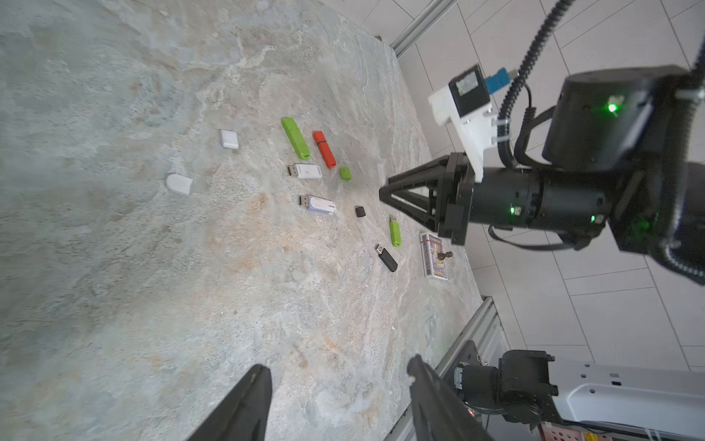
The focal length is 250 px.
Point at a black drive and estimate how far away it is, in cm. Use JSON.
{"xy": [387, 259], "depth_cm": 40.6}
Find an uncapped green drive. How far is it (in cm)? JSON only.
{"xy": [395, 232], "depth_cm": 44.3}
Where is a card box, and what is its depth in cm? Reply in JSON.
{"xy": [433, 255], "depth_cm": 49.6}
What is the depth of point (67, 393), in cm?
15.5
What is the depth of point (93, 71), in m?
0.208
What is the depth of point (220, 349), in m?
0.219
